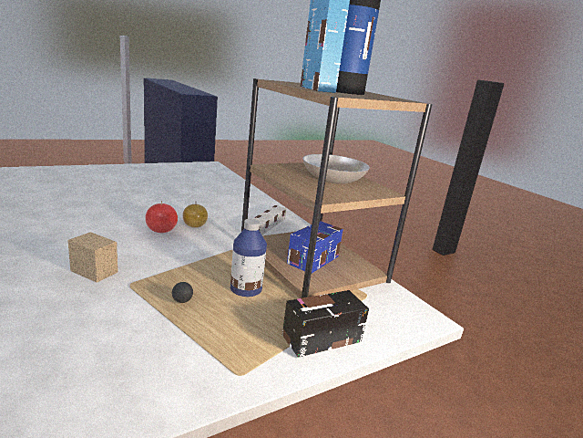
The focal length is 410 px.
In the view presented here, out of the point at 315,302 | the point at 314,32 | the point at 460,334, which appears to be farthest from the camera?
the point at 460,334

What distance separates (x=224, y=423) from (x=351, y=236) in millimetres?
2423

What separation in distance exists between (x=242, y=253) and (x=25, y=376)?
0.39 m

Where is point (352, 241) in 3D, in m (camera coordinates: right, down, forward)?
(0.424, 0.154, 2.857)

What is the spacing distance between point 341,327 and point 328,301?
4.8 cm

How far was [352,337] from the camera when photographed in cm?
72.6

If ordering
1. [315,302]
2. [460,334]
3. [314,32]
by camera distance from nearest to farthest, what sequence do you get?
[315,302] < [314,32] < [460,334]

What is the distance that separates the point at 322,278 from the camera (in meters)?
0.91

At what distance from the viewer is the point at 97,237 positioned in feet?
2.79

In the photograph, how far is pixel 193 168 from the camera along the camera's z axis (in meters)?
1.67

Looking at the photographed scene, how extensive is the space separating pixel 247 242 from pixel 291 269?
0.17 m

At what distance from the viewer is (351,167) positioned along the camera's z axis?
98.5cm

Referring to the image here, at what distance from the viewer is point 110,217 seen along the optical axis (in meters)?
1.13

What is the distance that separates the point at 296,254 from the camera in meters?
0.93

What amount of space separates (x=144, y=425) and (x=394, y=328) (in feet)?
1.55

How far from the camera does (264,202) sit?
1.39 metres

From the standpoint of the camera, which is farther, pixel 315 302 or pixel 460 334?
pixel 460 334

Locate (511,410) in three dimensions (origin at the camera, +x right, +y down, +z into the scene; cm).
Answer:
(82.3, 71.4, 155.1)

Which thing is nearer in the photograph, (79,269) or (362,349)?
(362,349)

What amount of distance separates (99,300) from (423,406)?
4.071ft

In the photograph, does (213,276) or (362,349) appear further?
(213,276)

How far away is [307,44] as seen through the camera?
0.81 m

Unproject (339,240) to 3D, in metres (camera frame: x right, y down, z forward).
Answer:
(0.115, 0.051, 0.996)
